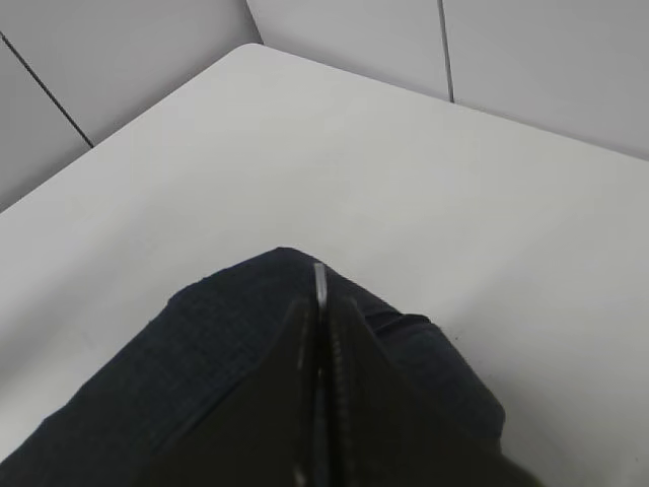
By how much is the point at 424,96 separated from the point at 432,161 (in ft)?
0.35

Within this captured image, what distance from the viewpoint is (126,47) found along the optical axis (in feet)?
2.25

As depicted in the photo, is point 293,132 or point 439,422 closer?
point 439,422

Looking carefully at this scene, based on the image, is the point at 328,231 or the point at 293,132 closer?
the point at 328,231

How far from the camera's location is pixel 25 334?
49.0cm

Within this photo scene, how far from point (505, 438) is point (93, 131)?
65.8 centimetres

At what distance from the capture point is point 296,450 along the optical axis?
6.3 centimetres

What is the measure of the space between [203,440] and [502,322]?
30.9cm

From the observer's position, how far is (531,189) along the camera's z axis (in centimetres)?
40.9

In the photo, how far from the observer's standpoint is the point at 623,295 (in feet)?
1.07

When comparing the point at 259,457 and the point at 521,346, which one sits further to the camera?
the point at 521,346

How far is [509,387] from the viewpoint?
0.31m

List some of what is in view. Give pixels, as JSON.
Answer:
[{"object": "ring", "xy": [320, 284]}, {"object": "bag", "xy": [203, 356]}]

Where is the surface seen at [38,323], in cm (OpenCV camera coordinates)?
(-28.4, 9.7, 49.4)

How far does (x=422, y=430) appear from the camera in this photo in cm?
6.8

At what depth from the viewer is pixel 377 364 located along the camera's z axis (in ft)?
0.28

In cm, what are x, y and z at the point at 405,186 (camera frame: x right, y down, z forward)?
(7.2, -3.6, 45.8)
